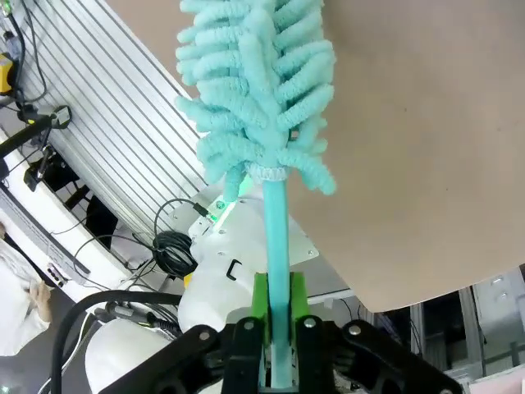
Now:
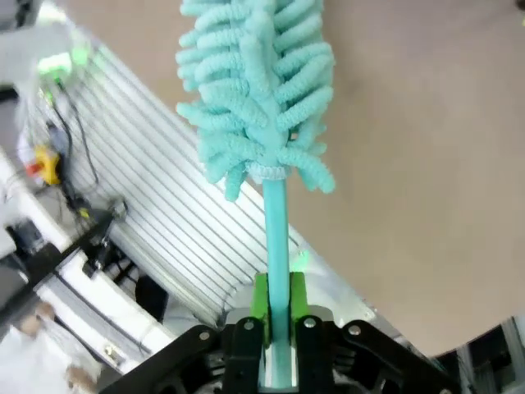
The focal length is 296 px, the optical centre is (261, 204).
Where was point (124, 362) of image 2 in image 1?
[65, 283]
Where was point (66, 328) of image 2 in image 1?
[15, 247]
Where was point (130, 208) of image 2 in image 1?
[74, 114]
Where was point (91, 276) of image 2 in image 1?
[31, 184]
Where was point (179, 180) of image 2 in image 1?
[121, 84]
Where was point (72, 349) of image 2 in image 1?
[23, 271]
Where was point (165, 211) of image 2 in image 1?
[106, 117]
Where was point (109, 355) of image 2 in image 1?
[52, 274]
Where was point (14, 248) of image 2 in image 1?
out of view
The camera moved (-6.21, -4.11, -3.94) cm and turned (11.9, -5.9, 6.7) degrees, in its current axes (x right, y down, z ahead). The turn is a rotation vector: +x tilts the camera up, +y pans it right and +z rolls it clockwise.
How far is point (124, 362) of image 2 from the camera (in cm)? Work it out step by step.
In image 1: (65, 283)
Lens distortion: too large to triangulate
Depth by eye ≈ 91.7 cm
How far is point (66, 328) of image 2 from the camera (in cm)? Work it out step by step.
In image 1: (15, 247)
Lens distortion: too large to triangulate
Depth by eye ≈ 103.0 cm
